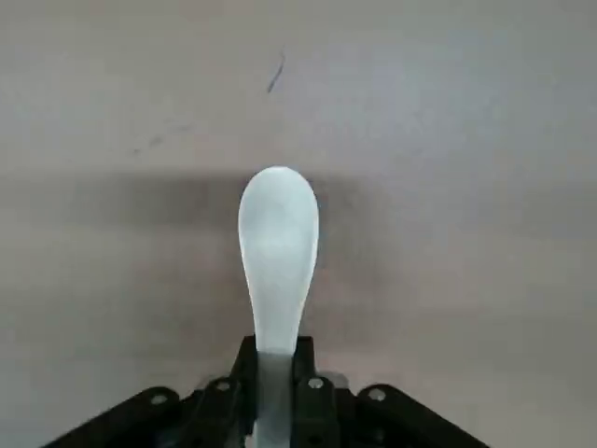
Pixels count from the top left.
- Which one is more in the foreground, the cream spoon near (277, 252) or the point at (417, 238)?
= cream spoon near (277, 252)
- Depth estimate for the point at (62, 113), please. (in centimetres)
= 19.8
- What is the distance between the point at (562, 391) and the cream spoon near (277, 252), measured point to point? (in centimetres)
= 20.4
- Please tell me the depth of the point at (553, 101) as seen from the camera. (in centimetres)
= 18.8
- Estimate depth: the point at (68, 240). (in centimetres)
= 21.2
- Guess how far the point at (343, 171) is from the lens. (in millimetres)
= 199
